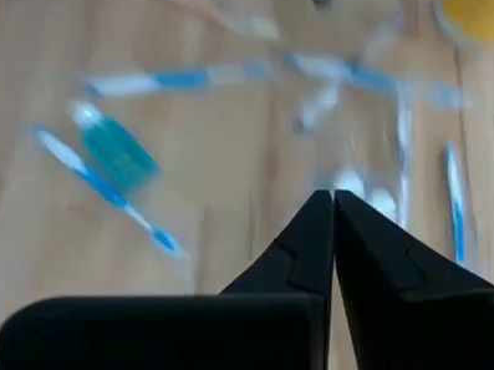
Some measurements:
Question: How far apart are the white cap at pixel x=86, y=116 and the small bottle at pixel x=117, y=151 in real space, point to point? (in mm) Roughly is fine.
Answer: 46

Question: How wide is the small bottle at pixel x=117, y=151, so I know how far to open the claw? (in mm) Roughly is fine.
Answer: 39

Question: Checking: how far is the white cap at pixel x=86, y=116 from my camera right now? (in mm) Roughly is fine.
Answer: 386

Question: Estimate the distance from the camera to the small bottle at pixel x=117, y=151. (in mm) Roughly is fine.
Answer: 382

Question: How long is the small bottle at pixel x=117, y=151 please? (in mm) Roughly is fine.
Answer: 105

